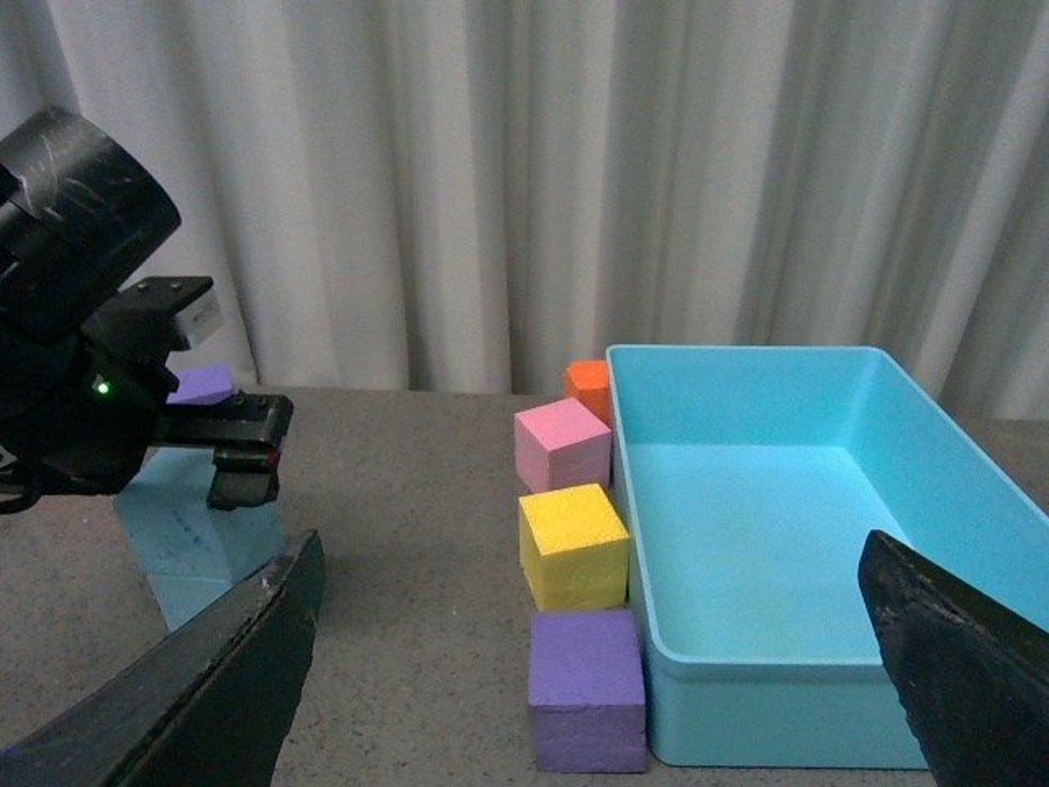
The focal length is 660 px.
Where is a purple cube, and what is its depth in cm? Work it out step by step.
Location: (584, 663)
Opposite edges: (528, 693), (643, 689)
Size in pixels = √((643 - 528)² + (693 - 689)²) = 115 px
True size ≈ 5.6 cm
Depth = focal length · true size / size in pixels = 660 · 5.6 / 115 = 32.1 cm
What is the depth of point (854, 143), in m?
0.59
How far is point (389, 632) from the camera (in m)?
0.42
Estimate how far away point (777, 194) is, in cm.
60.5
